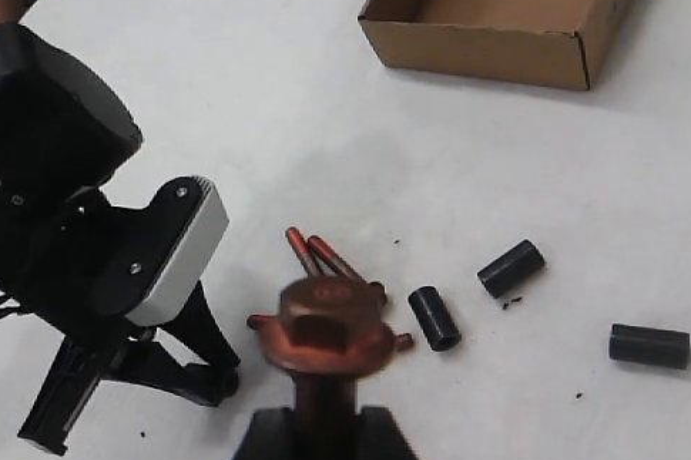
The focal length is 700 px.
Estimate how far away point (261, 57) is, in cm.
57.5
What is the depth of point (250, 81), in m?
0.567
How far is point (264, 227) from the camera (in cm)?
49.3
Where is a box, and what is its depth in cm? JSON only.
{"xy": [519, 7], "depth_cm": 47.9}
